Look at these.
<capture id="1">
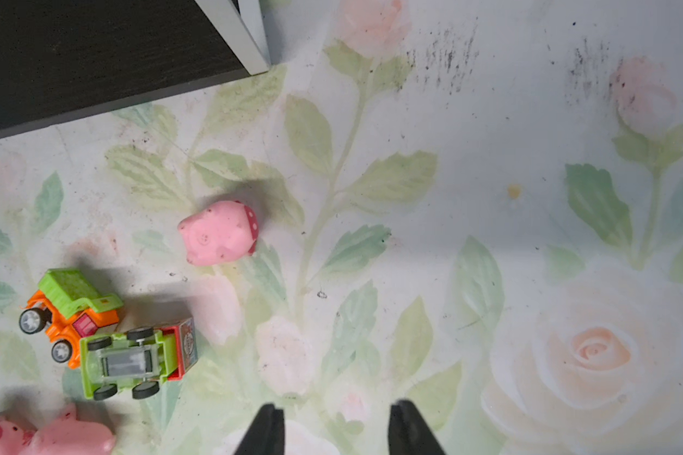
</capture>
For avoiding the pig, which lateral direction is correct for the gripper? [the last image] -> Right
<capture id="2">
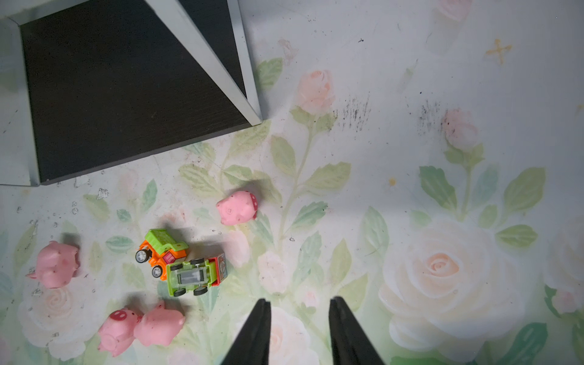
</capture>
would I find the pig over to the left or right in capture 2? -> Left
